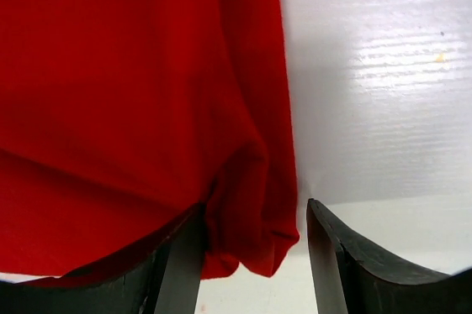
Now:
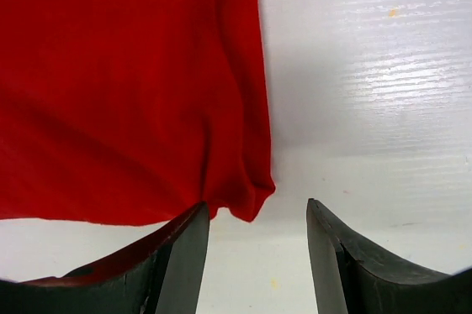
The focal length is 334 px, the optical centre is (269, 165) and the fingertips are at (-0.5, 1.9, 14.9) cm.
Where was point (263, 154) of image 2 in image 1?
[285, 201]
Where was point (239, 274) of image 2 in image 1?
out of view
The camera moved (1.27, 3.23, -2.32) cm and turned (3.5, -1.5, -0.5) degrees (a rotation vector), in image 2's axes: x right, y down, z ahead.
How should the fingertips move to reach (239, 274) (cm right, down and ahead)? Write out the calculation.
In image 1: out of view, so can't triangulate
Depth by eye ≈ 22.8 cm
Right of the camera = (x − centre x) × depth / focal length = (239 − 269) × 22.8 / 334 = -2.0 cm
Down from the camera = (y − centre y) × depth / focal length = (274 − 165) × 22.8 / 334 = 7.4 cm
Offset = (right, down, depth) − fingertips = (-2.0, 7.4, 22.8) − (-0.5, 1.9, 14.9) = (-1.5, 5.5, 7.9) cm
Is that point where the fingertips would close? no
